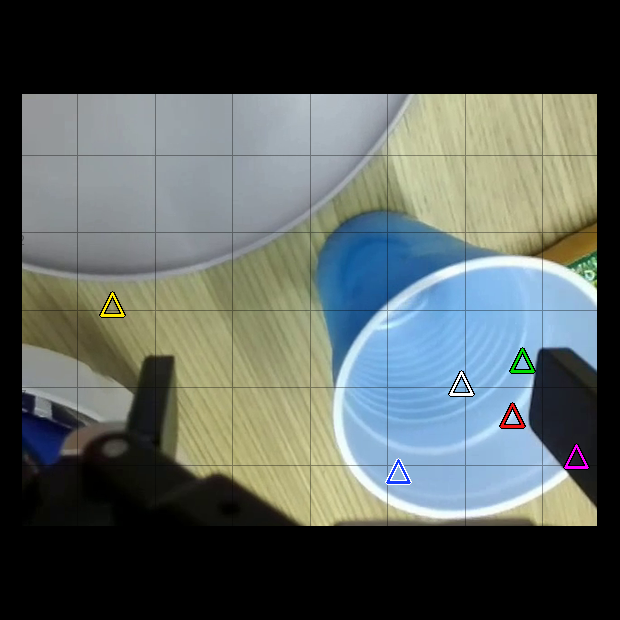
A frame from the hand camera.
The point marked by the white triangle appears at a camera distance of 28.5 centimeters.
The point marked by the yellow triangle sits 30.5 centimeters from the camera.
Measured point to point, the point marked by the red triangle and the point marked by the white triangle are 3.0 centimeters apart.
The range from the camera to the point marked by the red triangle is 25.8 centimeters.
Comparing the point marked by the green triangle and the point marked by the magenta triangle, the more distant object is the point marked by the green triangle.
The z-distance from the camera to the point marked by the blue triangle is 23.2 centimeters.
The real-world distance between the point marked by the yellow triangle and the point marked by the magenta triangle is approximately 21.8 centimeters.
